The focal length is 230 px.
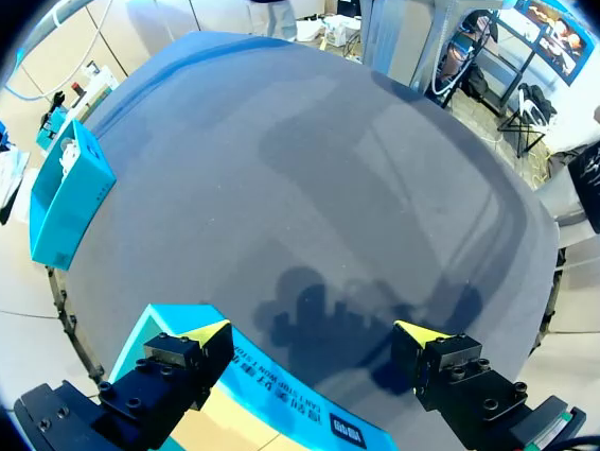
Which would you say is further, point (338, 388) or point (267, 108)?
point (267, 108)

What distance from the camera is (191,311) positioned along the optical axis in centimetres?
24.0

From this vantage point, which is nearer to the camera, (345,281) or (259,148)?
(345,281)

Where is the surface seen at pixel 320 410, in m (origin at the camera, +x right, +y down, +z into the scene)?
(0.022, 0.230, 0.210)

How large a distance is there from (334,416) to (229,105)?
60.7 centimetres

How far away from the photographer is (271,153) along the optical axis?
0.39 metres

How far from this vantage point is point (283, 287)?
31.4 cm

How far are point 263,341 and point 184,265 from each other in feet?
0.58

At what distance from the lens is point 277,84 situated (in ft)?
1.50

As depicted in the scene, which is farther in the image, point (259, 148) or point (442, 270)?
point (259, 148)

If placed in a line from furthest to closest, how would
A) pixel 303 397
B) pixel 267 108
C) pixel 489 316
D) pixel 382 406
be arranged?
1. pixel 267 108
2. pixel 489 316
3. pixel 382 406
4. pixel 303 397

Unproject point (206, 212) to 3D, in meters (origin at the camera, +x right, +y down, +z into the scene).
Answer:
(-0.161, -0.023, 0.360)

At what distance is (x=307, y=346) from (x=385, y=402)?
0.521 ft

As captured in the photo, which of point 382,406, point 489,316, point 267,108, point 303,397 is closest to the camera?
point 303,397

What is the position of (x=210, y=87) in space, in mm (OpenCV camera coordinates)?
(-242, -368, 480)

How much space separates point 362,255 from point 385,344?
140mm

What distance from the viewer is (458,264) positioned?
30.4 cm

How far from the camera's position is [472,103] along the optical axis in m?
1.46

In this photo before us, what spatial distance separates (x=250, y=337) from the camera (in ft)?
0.96

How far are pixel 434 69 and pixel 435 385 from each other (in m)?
1.03

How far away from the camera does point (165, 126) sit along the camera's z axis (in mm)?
447

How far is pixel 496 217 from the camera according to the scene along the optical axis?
324 millimetres

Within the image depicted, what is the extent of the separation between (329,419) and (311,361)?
0.310 ft
